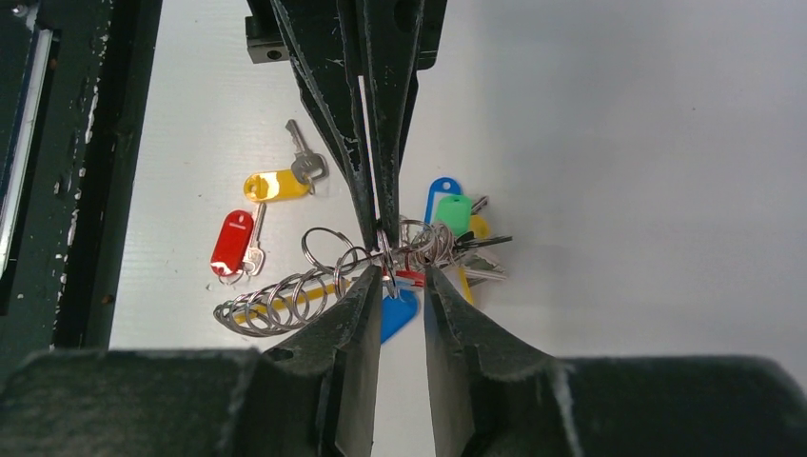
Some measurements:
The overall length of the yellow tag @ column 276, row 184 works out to 4.3 cm.
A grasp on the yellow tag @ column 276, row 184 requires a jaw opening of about 2.3 cm.
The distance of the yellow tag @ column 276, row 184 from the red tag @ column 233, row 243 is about 5.2 cm.
